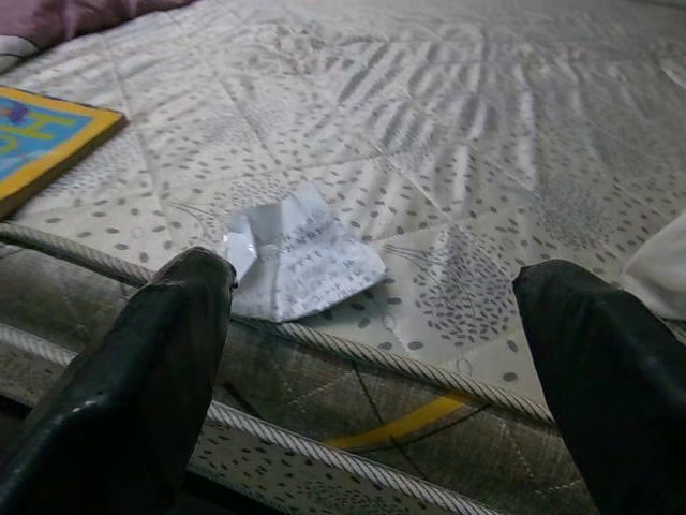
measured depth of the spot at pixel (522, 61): 67.0 cm
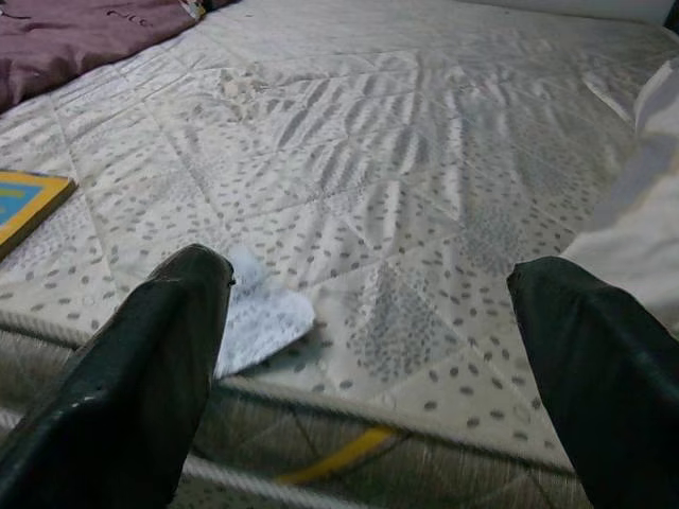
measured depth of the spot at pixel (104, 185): 42.3 cm
